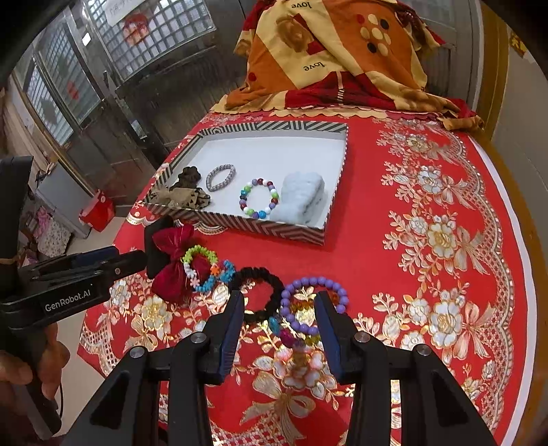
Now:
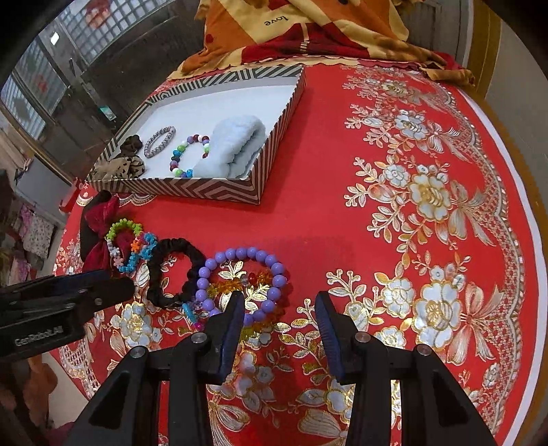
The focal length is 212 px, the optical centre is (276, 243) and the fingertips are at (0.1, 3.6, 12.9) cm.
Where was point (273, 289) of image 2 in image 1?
[339, 306]
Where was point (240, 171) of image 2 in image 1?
[309, 219]
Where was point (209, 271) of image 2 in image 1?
[289, 293]
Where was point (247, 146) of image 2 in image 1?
[314, 199]
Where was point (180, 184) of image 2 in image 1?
[261, 224]
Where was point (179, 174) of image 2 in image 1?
[251, 213]
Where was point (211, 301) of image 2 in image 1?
[292, 316]
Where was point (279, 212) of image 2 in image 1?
[338, 251]
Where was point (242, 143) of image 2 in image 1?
[312, 197]
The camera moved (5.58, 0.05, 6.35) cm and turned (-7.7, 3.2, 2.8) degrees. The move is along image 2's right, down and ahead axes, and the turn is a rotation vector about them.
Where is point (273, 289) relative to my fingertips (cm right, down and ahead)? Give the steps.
In image 1: (339, 306)
Lens distortion: too large to triangulate
Depth ≈ 13.8 cm
Right of the camera = (x - centre x) * depth / focal length = (273 - 276) * 13.8 / 212 = -0.2 cm
Down from the camera = (y - centre y) * depth / focal length = (289 - 243) * 13.8 / 212 = 3.0 cm
Offset = (right, down, depth) - fingertips = (-0.2, 3.0, 13.8) - (0.1, 3.6, 12.9) = (-0.3, -0.6, 0.9) cm
If I closed now, would that point be between the fingertips? maybe
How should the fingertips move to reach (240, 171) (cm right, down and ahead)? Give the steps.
In image 1: (309, 219)
Lens distortion: small
Without the rotation = (309, 219) rotated by (7.7, -3.2, -2.8) degrees = (296, 188)
Shift in x = 296 - 240 = 56 px
Pixels from centre = 296 - 276 = 20 px
Depth = (focal length * move right - pixels from centre * move ahead) / shift = (212 * 5.58 - 20 * 6.35) / 56 = (1182.96 - 127) / 56 = 1055.96 / 56 = 18.9 cm
Right of the camera ≈ -3.4 cm
Down from the camera ≈ -6.7 cm
Offset = (right, down, depth) - fingertips = (-3.4, -6.7, 18.9) - (0.1, 3.6, 12.9) = (-3.5, -10.3, 6.0) cm
If I closed now, would that point be between the fingertips? no
